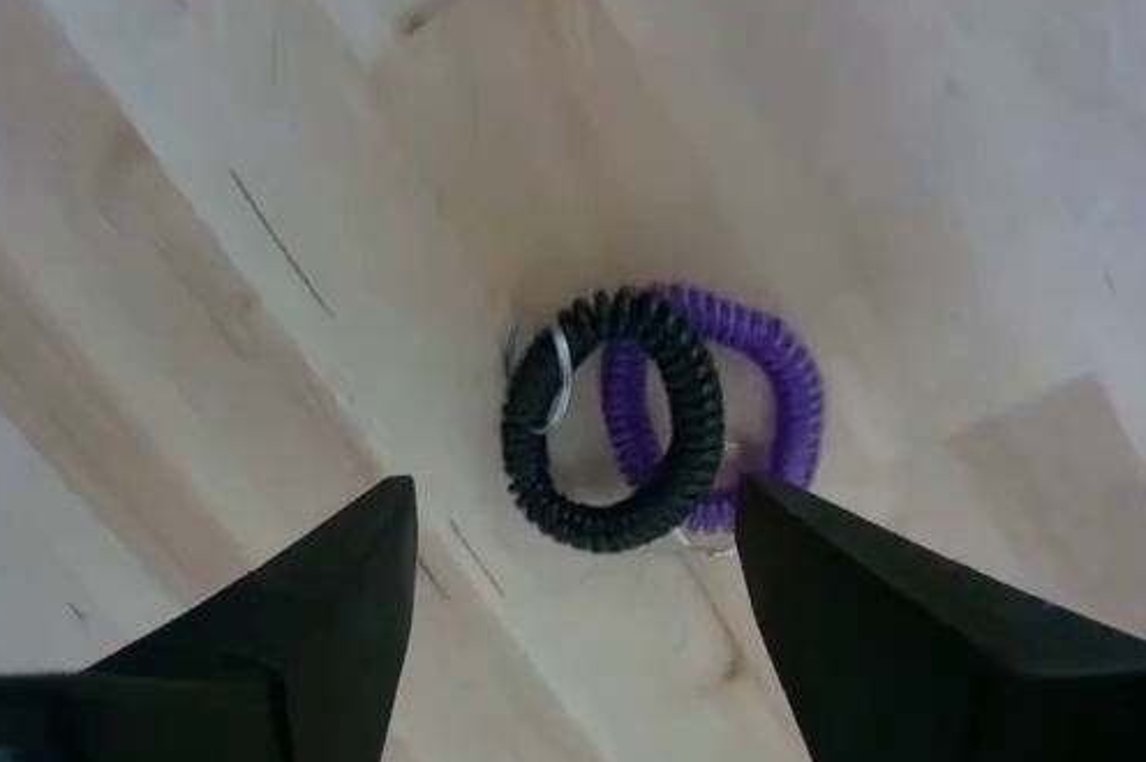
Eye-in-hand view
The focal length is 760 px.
Would the black spring keychain @ x=620, y=527 have a smaller row number than the purple keychain @ x=738, y=329 in an image array where row 0 is the top?
No
Which side of the photo, bottom or top, should a crop start from so that the purple keychain @ x=738, y=329 disappears before the black spring keychain @ x=620, y=527?
Top
